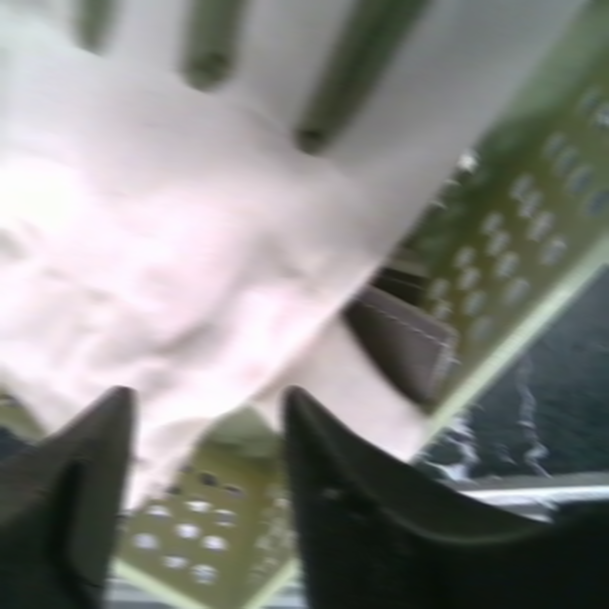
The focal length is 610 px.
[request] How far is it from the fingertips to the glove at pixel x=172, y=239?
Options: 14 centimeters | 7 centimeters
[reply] 7 centimeters
